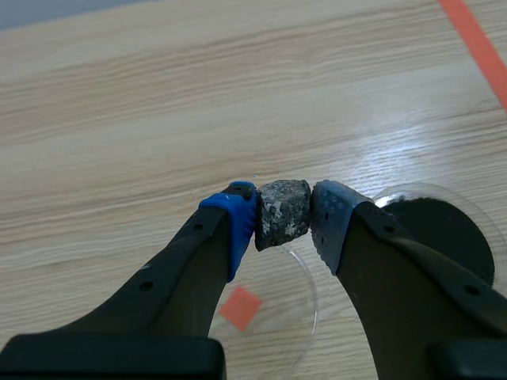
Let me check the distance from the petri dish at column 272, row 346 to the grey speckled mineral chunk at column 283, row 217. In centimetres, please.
8.9
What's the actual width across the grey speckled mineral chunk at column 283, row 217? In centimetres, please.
2.5
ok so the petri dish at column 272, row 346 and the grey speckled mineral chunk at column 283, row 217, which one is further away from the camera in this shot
petri dish
